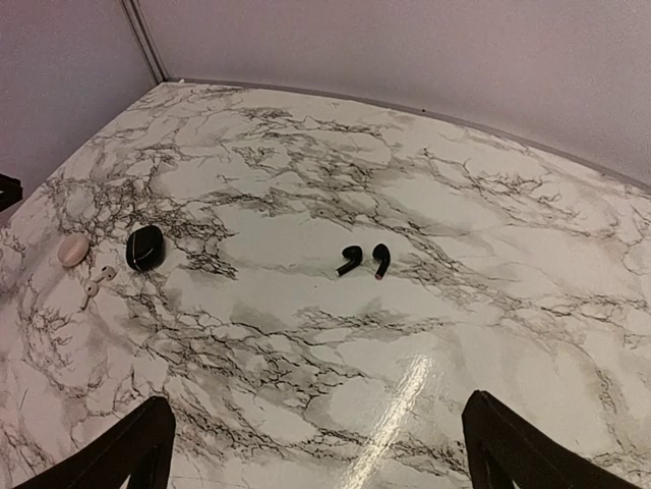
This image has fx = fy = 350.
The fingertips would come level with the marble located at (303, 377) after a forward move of 12.5 centimeters.
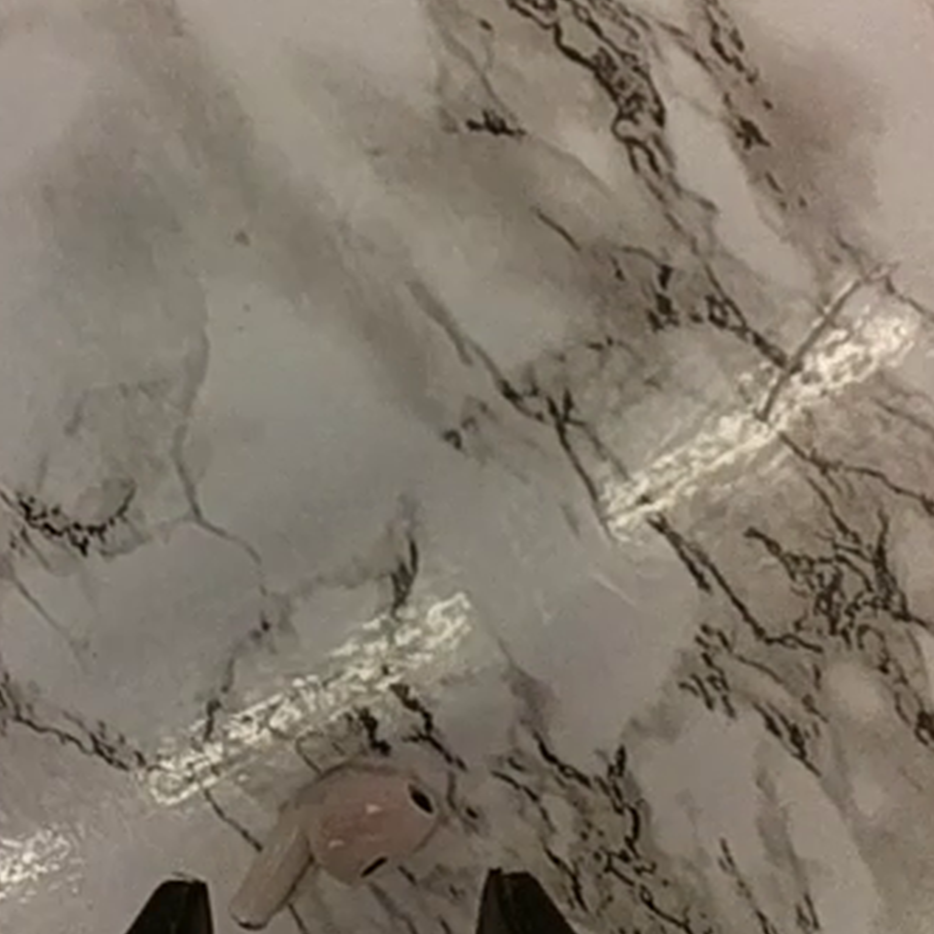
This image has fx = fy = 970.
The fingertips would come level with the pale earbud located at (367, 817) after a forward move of 2.9 centimeters.
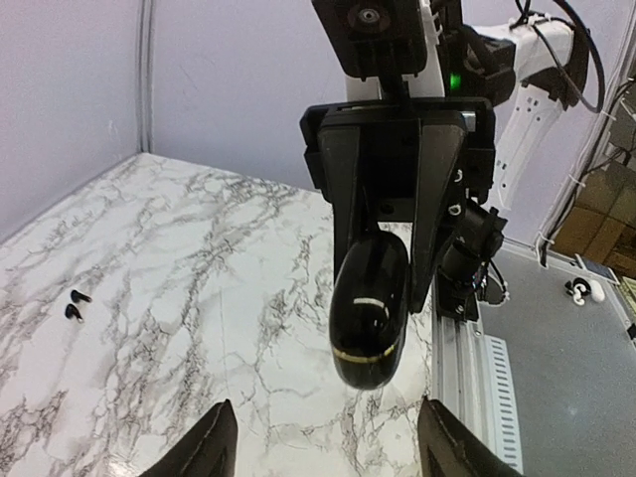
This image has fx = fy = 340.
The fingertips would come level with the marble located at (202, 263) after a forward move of 34.9 centimeters.
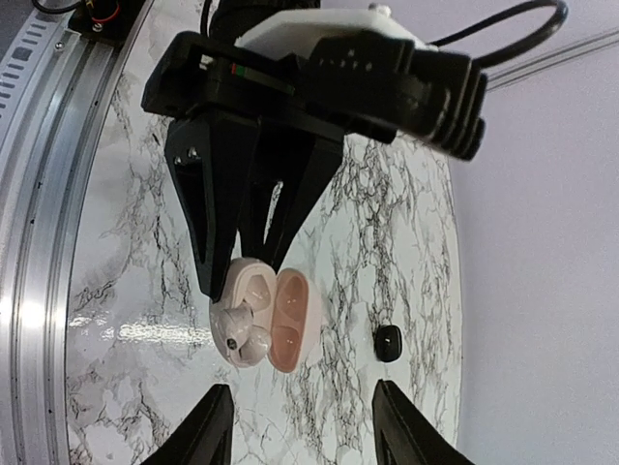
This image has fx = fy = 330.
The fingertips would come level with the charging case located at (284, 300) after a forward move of 5.2 centimeters.
